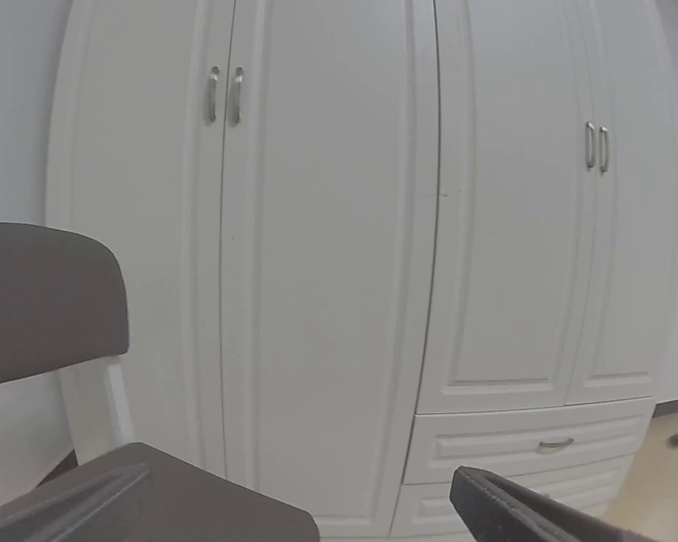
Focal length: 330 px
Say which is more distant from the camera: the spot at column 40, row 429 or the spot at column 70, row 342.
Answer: The spot at column 40, row 429.
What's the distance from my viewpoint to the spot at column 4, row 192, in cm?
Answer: 57.5 centimeters.
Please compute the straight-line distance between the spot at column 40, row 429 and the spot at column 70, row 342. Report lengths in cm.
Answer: 62.9 centimeters.
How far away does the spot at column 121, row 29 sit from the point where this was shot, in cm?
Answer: 52.5 centimeters.
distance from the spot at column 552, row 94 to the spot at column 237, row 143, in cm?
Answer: 67.1 centimeters.
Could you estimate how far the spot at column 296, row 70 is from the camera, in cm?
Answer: 57.3 centimeters.
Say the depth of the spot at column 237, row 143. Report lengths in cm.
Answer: 57.3 centimeters.
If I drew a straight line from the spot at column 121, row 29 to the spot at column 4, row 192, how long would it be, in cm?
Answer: 49.1 centimeters.
